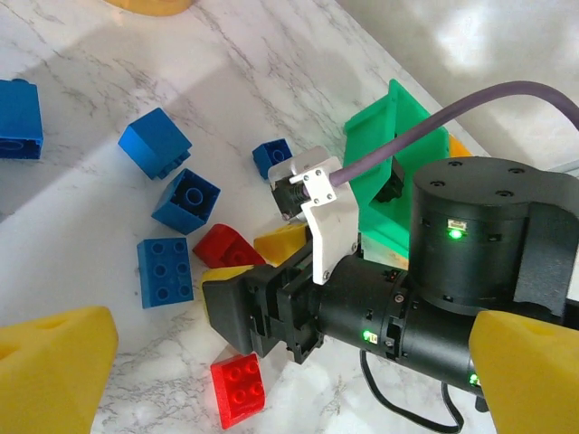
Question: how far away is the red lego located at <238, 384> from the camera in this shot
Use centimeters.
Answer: 26.1 cm

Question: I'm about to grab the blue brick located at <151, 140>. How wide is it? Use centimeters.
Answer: 4.3 cm

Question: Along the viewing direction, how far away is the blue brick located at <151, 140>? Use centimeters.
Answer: 26.0 cm

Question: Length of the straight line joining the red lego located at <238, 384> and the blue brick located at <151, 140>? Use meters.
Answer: 0.192 m

